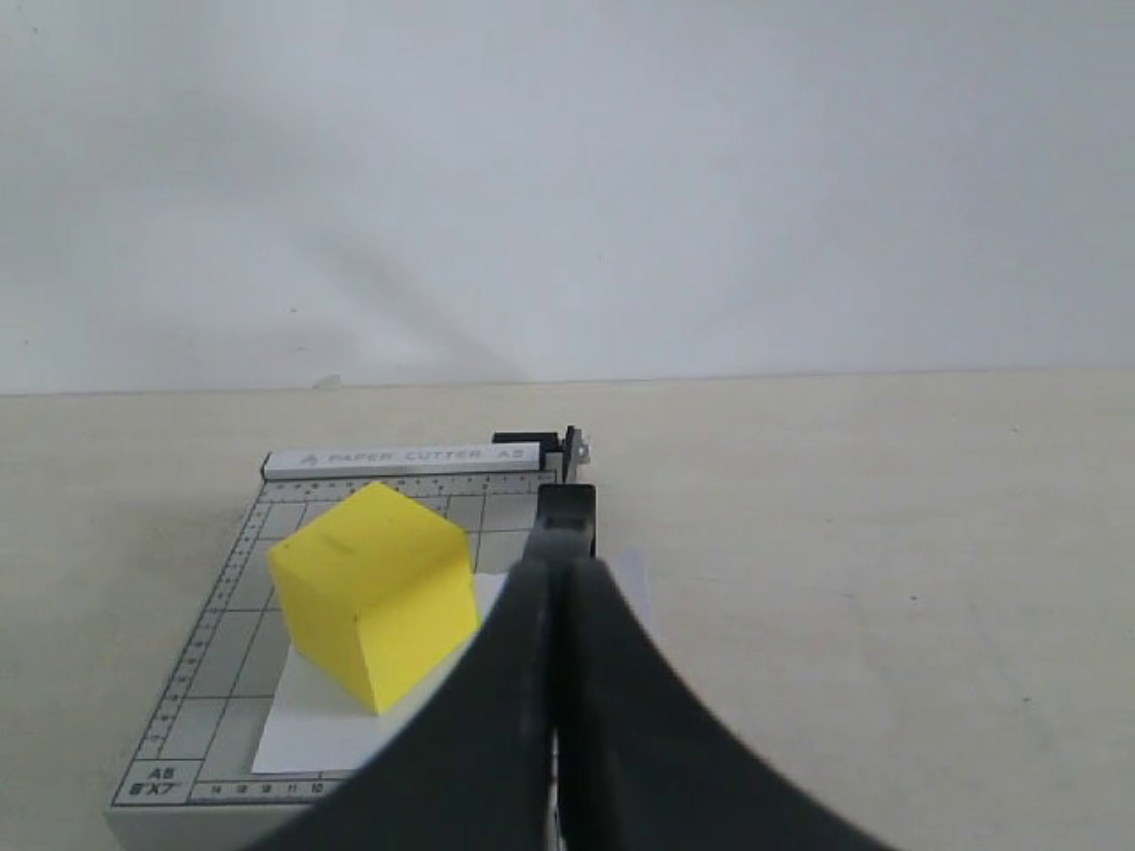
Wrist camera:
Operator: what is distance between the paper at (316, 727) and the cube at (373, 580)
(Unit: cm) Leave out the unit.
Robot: 7.0
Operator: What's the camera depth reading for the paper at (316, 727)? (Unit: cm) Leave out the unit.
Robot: 37.0
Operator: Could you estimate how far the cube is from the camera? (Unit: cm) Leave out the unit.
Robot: 35.7
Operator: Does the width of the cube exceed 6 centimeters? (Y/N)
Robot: Y.
